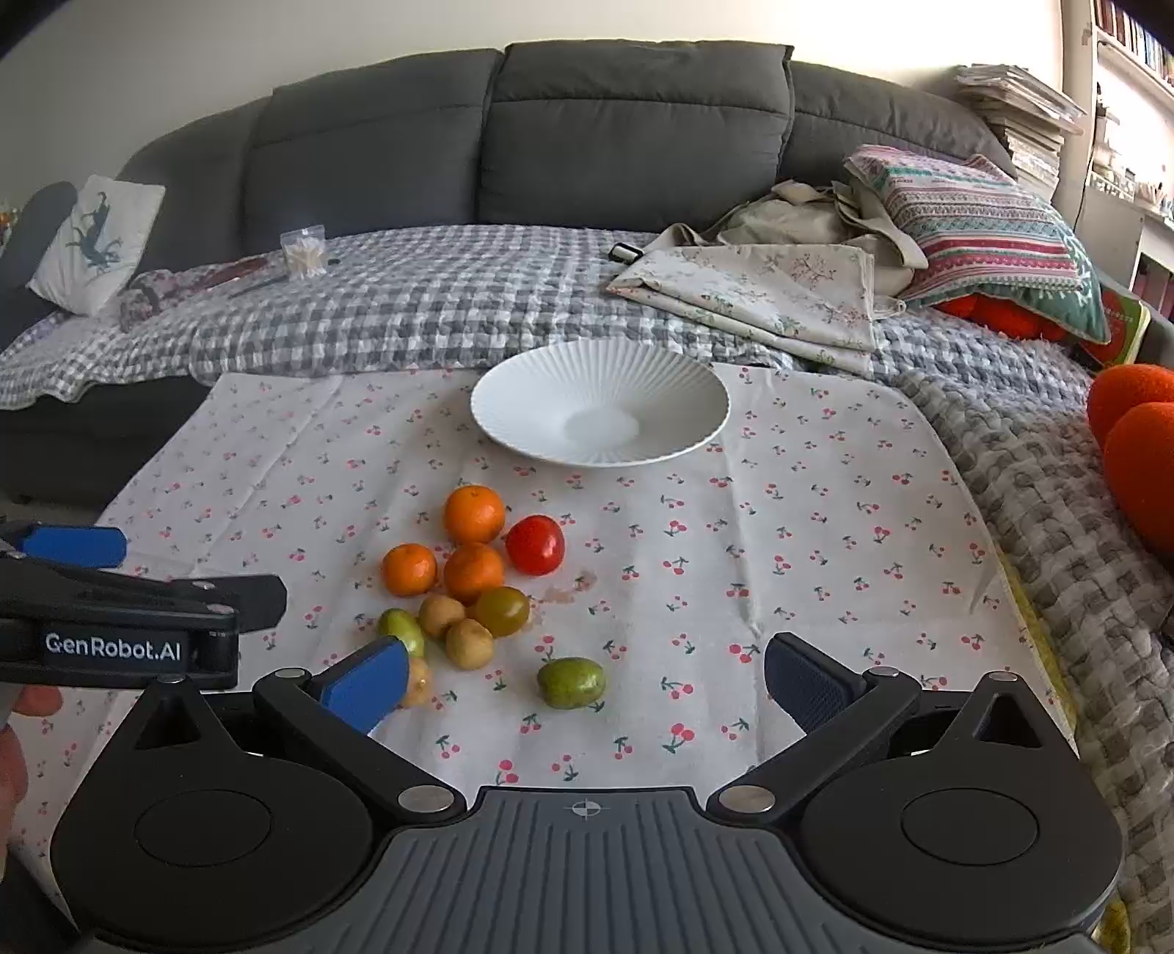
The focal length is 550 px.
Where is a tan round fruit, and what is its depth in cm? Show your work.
Pixel: (467, 641)
Endpoints: (469, 619), (469, 670)
Apparent size = 670 - 619 = 51 px
Physical size ≈ 2.8 cm
Distance = focal length · physical size / apparent size = 550 · 2.8 / 51 = 30.2 cm
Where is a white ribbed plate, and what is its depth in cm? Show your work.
Pixel: (588, 402)
Endpoints: (472, 408), (728, 397)
Apparent size = √((728 - 472)² + (408 - 397)²) = 256 px
Physical size ≈ 21.4 cm
Distance = focal length · physical size / apparent size = 550 · 21.4 / 256 = 46.0 cm
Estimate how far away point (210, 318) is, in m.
0.601
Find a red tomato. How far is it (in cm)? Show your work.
Pixel: (536, 544)
Endpoints: (522, 519), (549, 572)
Apparent size = √((549 - 522)² + (572 - 519)²) = 59 px
Physical size ≈ 3.8 cm
Distance = focal length · physical size / apparent size = 550 · 3.8 / 59 = 35.4 cm
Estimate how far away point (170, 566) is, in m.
0.346
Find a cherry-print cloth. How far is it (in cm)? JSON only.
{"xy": [825, 518], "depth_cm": 38.3}
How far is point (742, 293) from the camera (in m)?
0.605
